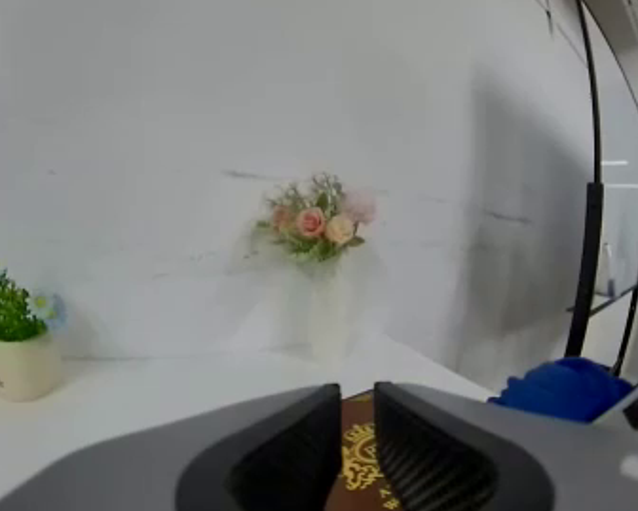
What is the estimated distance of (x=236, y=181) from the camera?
45.2 cm

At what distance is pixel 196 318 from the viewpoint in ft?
1.482

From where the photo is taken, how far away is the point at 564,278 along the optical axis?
1.067 meters

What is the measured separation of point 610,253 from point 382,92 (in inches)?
29.51

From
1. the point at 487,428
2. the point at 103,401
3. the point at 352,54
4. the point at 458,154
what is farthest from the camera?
the point at 458,154

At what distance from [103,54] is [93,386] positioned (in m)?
0.488

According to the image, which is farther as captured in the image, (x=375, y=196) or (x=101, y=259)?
(x=375, y=196)

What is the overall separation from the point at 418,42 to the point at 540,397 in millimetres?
747

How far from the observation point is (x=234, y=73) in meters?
0.423

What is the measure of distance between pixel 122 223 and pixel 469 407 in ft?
1.554

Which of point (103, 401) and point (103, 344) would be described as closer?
point (103, 401)

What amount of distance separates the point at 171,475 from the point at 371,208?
0.413 m

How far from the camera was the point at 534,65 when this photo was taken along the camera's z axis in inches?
31.75

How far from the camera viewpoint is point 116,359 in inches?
15.72

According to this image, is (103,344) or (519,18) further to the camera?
(519,18)

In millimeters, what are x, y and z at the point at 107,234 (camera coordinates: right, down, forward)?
(-319, -29, 382)

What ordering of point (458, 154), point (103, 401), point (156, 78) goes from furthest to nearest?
point (458, 154) → point (156, 78) → point (103, 401)

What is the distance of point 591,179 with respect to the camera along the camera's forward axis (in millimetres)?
1152

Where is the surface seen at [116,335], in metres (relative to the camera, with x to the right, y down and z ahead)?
(-0.321, 0.126, 0.400)

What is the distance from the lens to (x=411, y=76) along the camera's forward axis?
1.868 feet

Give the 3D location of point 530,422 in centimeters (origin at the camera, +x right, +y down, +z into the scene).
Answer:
(6.0, 5.0, 6.4)

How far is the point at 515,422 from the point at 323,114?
535mm

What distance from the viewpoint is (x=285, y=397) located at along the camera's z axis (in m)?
0.097
